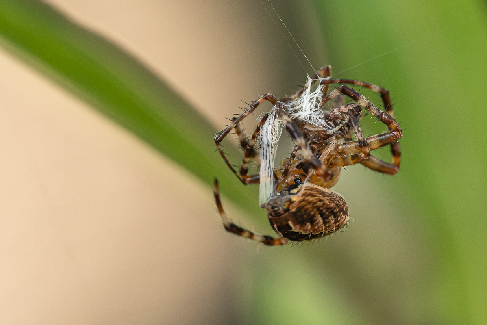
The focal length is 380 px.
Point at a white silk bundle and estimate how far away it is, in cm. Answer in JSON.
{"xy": [275, 129], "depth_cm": 3.5}
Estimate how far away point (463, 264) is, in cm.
3.8
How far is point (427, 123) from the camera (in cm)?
3.8
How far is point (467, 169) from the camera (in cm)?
3.8
